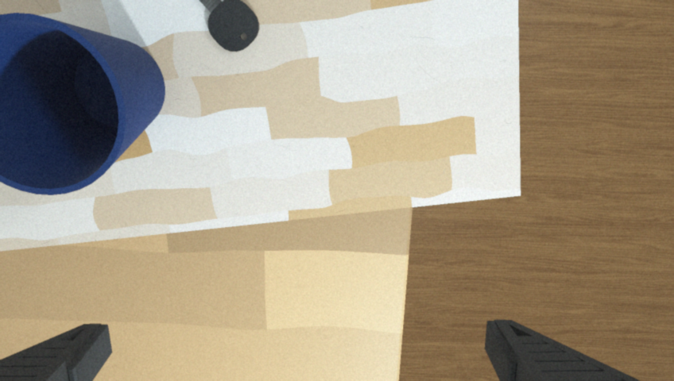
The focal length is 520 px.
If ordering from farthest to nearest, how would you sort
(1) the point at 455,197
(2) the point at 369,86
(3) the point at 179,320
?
(3) the point at 179,320 > (1) the point at 455,197 > (2) the point at 369,86

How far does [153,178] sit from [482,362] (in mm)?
1311

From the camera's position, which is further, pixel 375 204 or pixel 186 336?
pixel 186 336

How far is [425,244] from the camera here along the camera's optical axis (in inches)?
52.23

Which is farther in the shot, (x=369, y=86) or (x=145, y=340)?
(x=145, y=340)

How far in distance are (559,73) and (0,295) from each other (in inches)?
46.23

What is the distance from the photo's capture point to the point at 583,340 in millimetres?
1407

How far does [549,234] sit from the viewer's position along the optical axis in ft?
4.317

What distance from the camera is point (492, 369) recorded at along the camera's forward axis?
56.56 inches

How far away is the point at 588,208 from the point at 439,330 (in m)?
0.495

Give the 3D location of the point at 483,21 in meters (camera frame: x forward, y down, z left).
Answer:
(0.295, -0.096, -0.083)

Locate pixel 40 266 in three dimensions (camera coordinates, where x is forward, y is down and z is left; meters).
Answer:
(0.343, 0.050, 0.196)

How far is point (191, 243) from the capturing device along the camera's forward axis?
1.108ft

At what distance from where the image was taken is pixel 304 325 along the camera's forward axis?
0.355 meters

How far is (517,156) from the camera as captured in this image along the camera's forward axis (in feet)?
1.045

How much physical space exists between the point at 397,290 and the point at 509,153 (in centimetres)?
11.4

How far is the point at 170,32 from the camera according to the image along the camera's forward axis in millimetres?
298

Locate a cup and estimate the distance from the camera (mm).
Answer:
[69,102], 297 mm

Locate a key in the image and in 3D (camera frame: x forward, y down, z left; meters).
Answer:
[231, 23], at (0.293, -0.094, 0.059)
